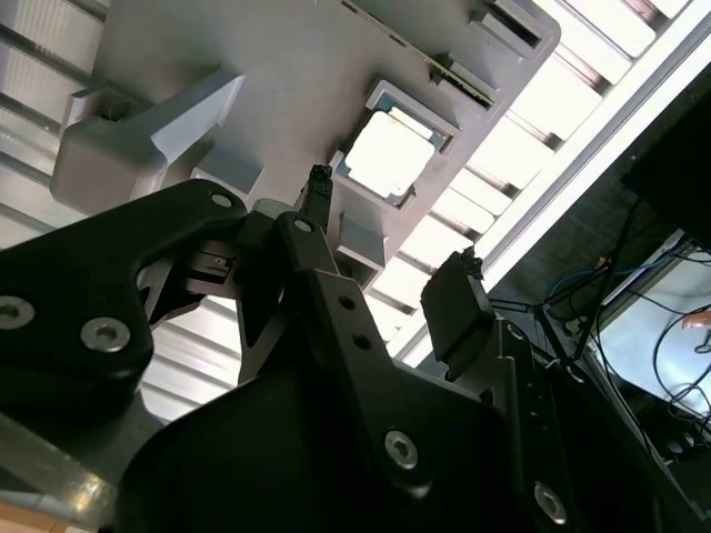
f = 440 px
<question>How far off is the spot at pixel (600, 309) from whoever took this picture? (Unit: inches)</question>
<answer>44.7 in</answer>
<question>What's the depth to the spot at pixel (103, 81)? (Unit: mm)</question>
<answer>256 mm</answer>
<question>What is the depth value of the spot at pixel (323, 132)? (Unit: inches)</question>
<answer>10.6 in</answer>
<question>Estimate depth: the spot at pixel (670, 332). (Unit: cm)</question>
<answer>127.4 cm</answer>
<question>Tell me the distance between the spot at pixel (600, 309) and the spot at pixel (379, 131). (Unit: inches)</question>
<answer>43.3 in</answer>
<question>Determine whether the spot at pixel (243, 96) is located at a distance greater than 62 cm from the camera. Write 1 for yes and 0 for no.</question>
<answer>0</answer>
